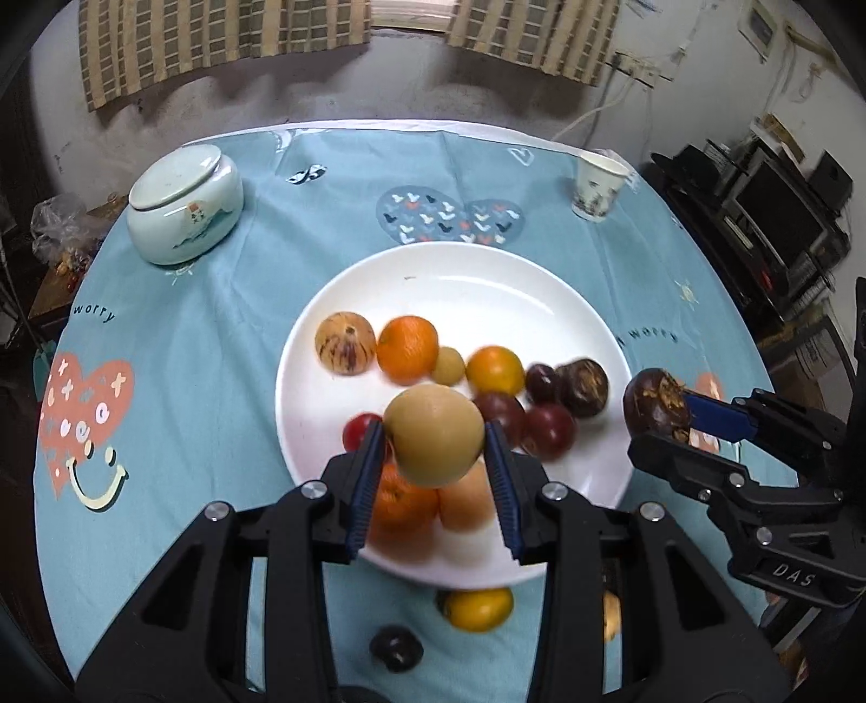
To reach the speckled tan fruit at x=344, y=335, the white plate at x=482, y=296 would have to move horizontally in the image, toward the left.
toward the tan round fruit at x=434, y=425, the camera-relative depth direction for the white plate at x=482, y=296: closer
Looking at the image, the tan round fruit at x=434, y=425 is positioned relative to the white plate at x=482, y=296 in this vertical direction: down.
